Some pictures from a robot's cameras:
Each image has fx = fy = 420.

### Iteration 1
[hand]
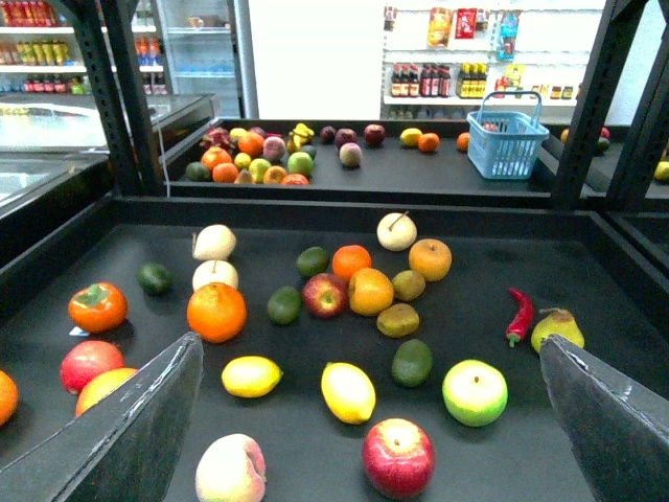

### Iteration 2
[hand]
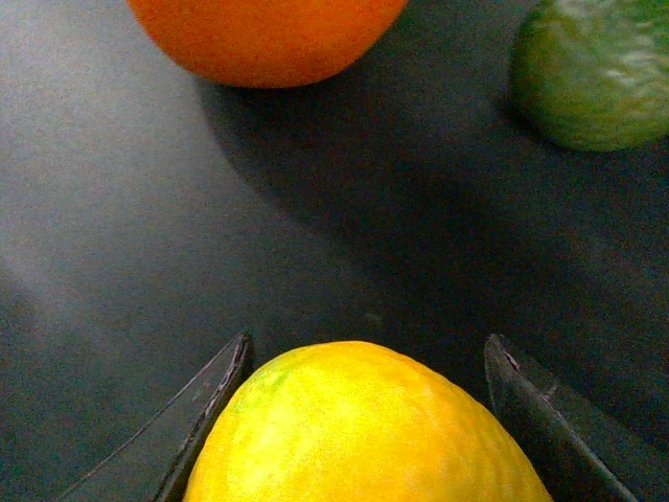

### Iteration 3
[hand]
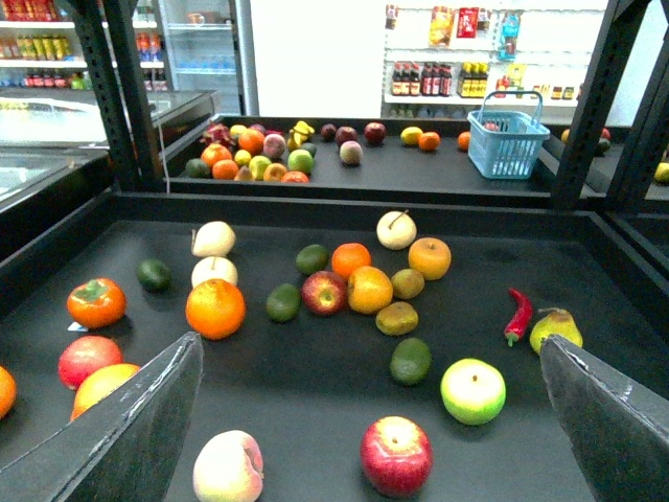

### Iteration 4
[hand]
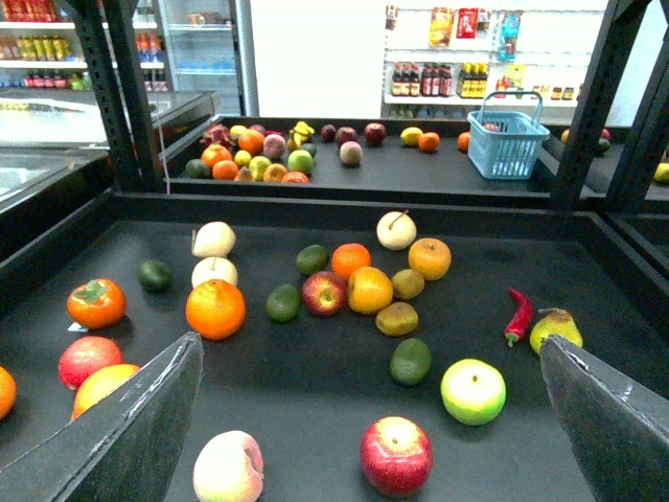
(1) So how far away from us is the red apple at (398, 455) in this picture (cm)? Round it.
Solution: Roughly 45 cm.
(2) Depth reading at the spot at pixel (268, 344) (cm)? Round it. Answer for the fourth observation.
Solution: Roughly 69 cm.
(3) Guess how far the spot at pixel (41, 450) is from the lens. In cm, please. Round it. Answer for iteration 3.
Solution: 6 cm, roughly.
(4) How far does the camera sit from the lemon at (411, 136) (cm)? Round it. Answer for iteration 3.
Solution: About 181 cm from the camera.
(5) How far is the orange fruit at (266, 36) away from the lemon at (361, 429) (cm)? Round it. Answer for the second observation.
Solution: About 9 cm.
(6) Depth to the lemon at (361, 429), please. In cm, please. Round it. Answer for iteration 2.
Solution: Roughly 6 cm from the viewpoint.
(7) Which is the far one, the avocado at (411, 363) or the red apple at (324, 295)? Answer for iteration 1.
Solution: The red apple is deeper.
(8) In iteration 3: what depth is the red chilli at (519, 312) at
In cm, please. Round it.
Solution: Close to 73 cm.
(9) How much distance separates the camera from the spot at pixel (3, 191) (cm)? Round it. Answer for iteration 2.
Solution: The camera is 13 cm from the spot at pixel (3, 191).
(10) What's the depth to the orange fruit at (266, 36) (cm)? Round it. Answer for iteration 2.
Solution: That's 10 cm.
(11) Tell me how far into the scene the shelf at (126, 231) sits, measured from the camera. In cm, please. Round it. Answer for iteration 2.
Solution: I'd estimate 12 cm.
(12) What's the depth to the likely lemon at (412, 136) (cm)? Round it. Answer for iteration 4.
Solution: Looks like 181 cm.
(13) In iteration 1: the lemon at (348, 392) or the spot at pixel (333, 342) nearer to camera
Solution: The lemon at (348, 392), I think.
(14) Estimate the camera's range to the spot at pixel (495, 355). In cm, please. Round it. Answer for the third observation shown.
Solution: 67 cm, roughly.
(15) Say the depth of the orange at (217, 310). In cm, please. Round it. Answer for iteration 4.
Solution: Close to 66 cm.
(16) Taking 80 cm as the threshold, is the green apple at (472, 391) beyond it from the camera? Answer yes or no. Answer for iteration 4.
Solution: no
